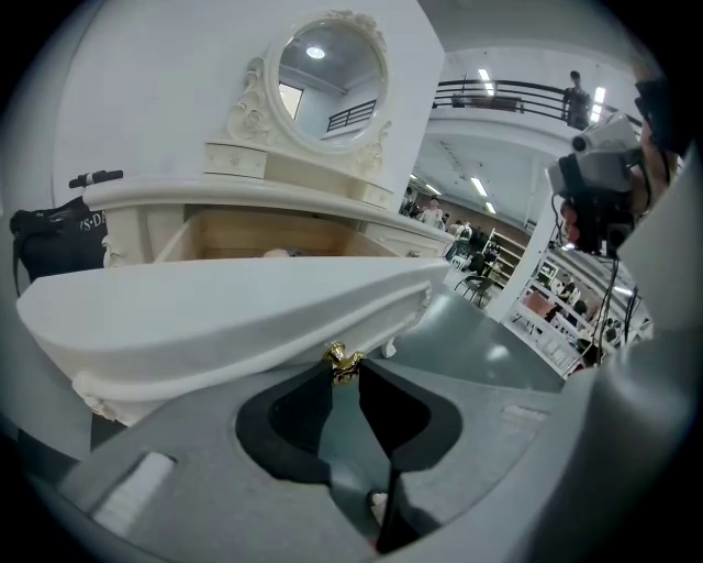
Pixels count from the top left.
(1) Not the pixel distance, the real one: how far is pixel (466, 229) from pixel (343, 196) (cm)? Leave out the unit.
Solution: 535.8
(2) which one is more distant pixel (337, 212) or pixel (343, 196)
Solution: pixel (343, 196)
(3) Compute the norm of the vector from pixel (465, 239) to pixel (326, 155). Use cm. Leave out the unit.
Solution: 547.9
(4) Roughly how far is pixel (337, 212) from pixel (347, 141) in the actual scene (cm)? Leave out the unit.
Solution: 51.8
